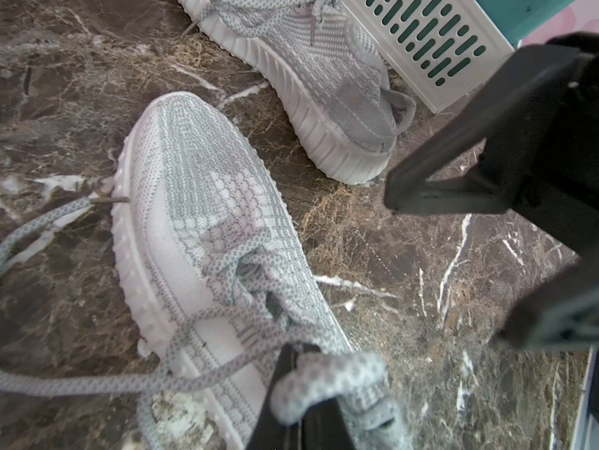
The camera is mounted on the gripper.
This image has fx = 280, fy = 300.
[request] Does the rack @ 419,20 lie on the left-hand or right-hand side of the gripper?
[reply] right
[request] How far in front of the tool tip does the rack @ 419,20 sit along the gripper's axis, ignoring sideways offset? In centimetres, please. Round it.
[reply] 25 centimetres
